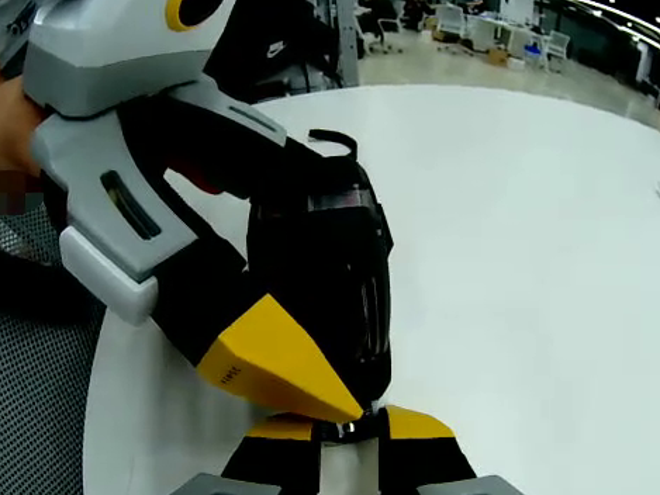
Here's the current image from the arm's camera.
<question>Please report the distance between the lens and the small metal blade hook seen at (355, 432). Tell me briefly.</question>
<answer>Maybe 108 mm.</answer>
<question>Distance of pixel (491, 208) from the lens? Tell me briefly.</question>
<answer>It's 200 mm away.</answer>
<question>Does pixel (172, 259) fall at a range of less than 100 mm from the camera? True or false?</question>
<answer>True</answer>
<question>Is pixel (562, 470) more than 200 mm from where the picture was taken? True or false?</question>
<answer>False</answer>
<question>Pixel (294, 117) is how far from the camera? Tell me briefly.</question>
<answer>Approximately 335 mm.</answer>
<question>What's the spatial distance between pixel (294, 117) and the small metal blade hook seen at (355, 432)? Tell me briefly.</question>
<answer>About 331 mm.</answer>
